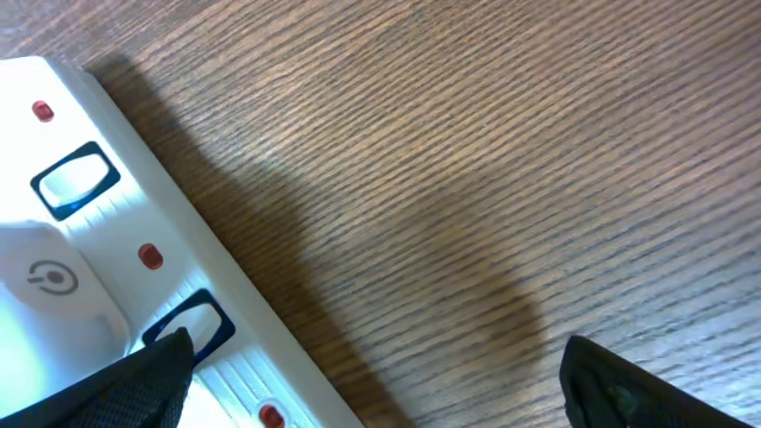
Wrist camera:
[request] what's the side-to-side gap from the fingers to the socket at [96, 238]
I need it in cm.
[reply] 7.9cm to the left.
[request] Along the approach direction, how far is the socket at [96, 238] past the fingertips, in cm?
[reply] About 2.3cm.
